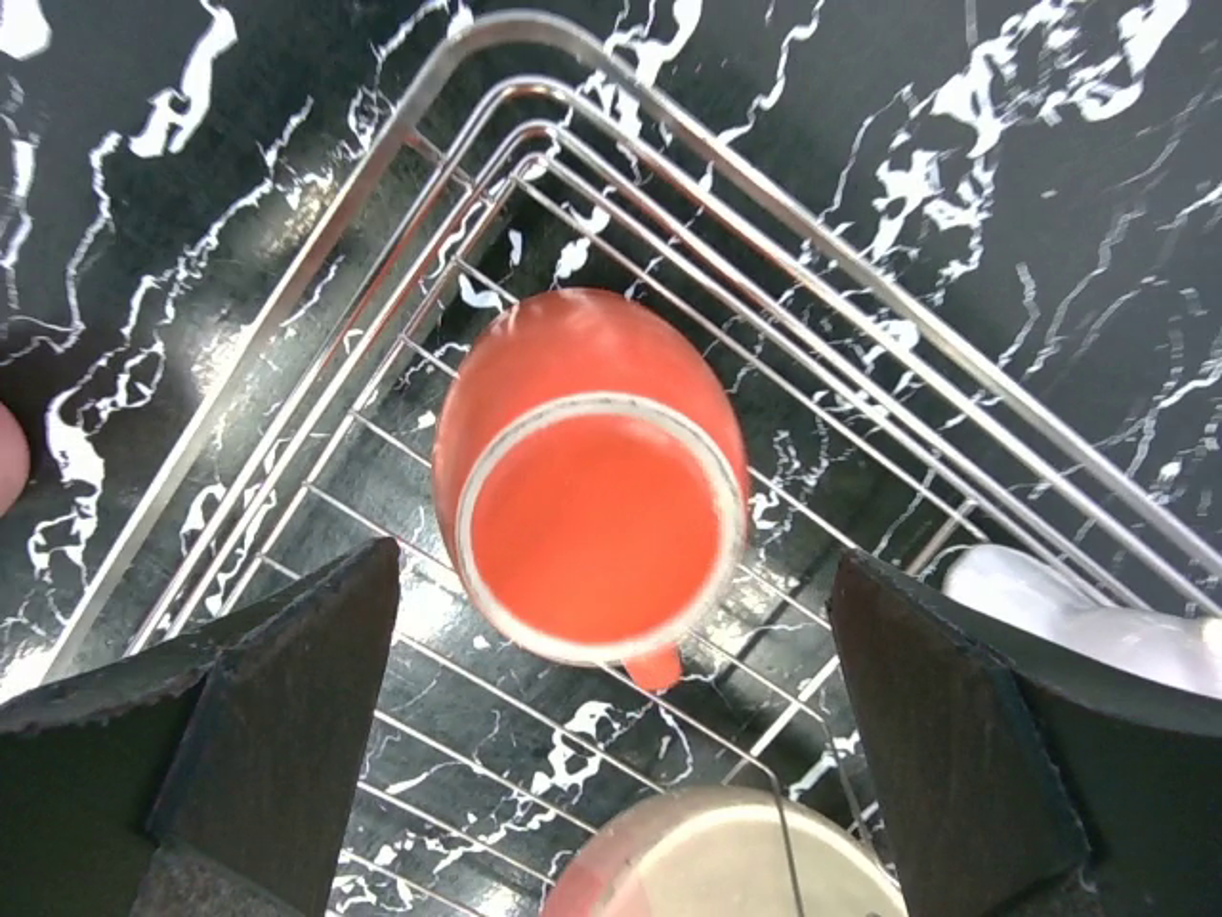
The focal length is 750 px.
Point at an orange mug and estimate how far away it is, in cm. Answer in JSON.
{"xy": [592, 507], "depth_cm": 14.9}
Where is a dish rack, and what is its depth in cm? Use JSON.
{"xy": [281, 310], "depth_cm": 25.3}
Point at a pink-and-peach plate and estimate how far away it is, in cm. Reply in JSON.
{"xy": [724, 860], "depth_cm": 25.2}
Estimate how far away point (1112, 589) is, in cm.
31.6
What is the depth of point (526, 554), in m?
0.15
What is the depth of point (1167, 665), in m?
0.19
